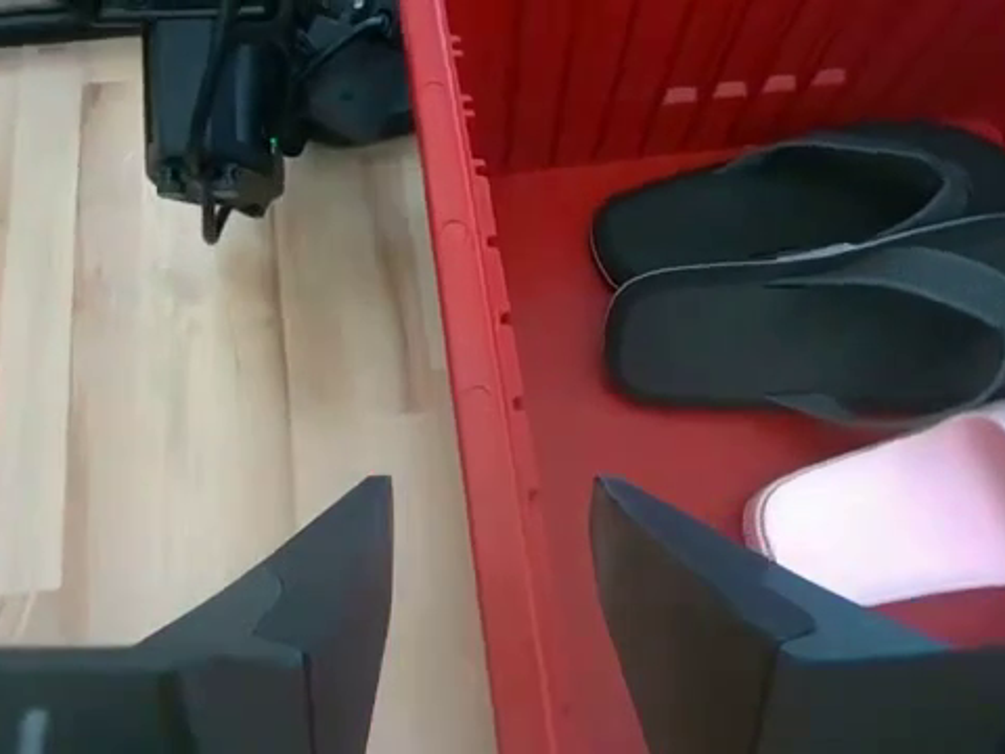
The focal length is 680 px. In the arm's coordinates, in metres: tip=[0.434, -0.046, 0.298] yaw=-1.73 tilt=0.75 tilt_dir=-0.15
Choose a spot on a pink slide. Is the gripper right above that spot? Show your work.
Pink slide: at (966, 505)
Where the gripper would land: (474, 578)
Gap right in the picture ≈ 0.272 m
Gap up in the picture ≈ 0.054 m
Picture right, in the arm's axes = (cos(yaw), sin(yaw)) = (cos(-1.73), sin(-1.73)) = (-0.159, -0.987)
Picture up, in the arm's axes = (-sin(yaw), cos(yaw)) = (0.987, -0.159)
Move = gap right × picture right + gap up × picture up = 0.272 × (-0.159, -0.987) + 0.054 × (0.987, -0.159) = (0.010, -0.277) m
New position = tip + move = (0.434, -0.046) + (0.010, -0.277) = (0.444, -0.323) m
Length of the move = √(0.010² + (-0.277)²) = 0.277 m
Lined up (within 0.02 m)? 0.277 ≥ 0.02, so no
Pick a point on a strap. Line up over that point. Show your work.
Strap: at (936, 275)
Where the gripper would land: (474, 578)
Gap right in the picture ≈ 0.244 m
Gap up in the picture ≈ 0.160 m
Picture right, in the arm's axes = (cos(yaw), sin(yaw)) = (cos(-1.73), sin(-1.73)) = (-0.159, -0.987)
Picture up, in the arm's axes = (-sin(yaw), cos(yaw)) = (0.987, -0.159)
Move = gap right × picture right + gap up × picture up = 0.244 × (-0.159, -0.987) + 0.160 × (0.987, -0.159) = (0.119, -0.266) m
New position = tip + move = (0.434, -0.046) + (0.119, -0.266) = (0.553, -0.312) m
Length of the move = √(0.119² + (-0.266)²) = 0.291 m
Already lined up (within 0.02 m)? 0.291 ≥ 0.02, so no
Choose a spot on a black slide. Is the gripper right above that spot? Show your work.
Black slide: at (853, 185)
Where the gripper would land: (474, 578)
Gap right in the picture ≈ 0.255 m
Gap up in the picture ≈ 0.261 m
Picture right, in the arm's axes = (cos(yaw), sin(yaw)) = (cos(-1.73), sin(-1.73)) = (-0.159, -0.987)
Picture up, in the arm's axes = (-sin(yaw), cos(yaw)) = (0.987, -0.159)
Move = gap right × picture right + gap up × picture up = 0.255 × (-0.159, -0.987) + 0.261 × (0.987, -0.159) = (0.217, -0.293) m
New position = tip + move = (0.434, -0.046) + (0.217, -0.293) = (0.651, -0.339) m
Length of the move = √(0.217² + (-0.293)²) = 0.365 m
Lined up (within 0.02 m)? 0.365 ≥ 0.02, so no
